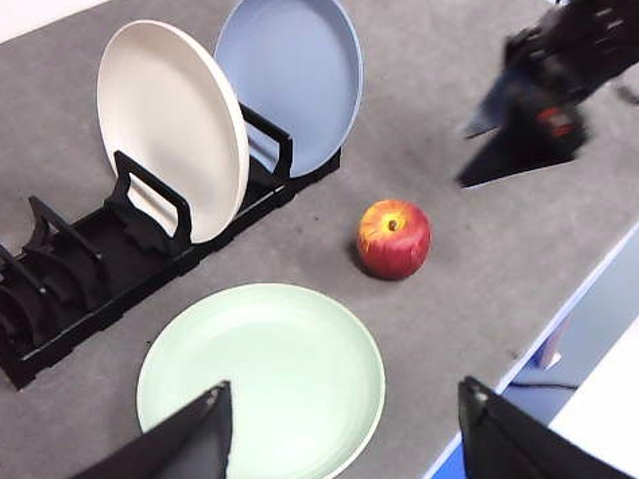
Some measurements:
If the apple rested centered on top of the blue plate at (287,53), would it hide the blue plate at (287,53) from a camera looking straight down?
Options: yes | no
no

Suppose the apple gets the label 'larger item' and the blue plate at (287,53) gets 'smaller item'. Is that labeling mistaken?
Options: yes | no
yes

